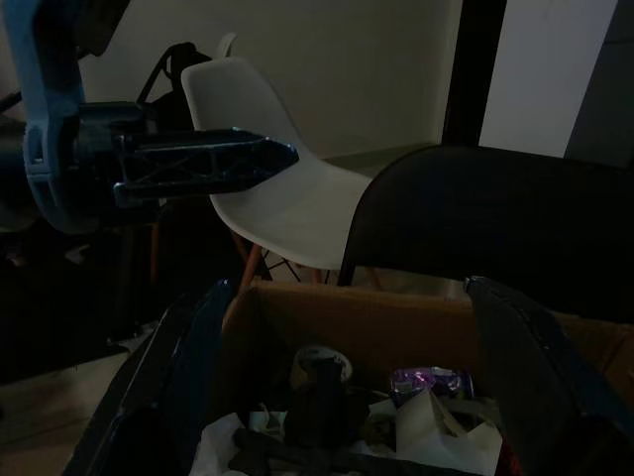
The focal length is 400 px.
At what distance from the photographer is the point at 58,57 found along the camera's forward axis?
159 mm

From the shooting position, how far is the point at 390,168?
529 mm

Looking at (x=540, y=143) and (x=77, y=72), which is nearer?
(x=77, y=72)

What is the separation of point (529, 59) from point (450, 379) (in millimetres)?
377

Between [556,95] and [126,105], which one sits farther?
[556,95]

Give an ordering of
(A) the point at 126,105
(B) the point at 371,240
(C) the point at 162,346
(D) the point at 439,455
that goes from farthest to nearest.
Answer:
1. (B) the point at 371,240
2. (D) the point at 439,455
3. (A) the point at 126,105
4. (C) the point at 162,346

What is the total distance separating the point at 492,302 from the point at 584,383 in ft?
0.094

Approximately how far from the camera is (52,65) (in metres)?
0.156

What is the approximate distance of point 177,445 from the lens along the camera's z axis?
0.072m

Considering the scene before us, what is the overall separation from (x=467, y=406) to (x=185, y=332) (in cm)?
36.3

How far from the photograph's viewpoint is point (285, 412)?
40.7 centimetres

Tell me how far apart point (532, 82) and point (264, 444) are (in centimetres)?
48.3

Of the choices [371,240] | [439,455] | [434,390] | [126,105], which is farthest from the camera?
[371,240]

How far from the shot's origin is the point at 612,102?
0.435 metres

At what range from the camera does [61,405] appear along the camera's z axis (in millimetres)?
937

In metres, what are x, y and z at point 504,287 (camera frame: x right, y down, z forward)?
(0.045, 0.013, 0.097)

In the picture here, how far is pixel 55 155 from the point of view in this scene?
153 millimetres

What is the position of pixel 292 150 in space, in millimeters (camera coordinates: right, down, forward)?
(-9, -33, 161)

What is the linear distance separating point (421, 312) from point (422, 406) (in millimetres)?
100

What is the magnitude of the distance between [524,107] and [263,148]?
457mm

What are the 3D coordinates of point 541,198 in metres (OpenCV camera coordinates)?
(0.254, -0.039, 0.455)

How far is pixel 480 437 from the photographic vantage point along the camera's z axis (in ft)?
1.052

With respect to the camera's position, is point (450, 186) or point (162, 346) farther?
point (450, 186)
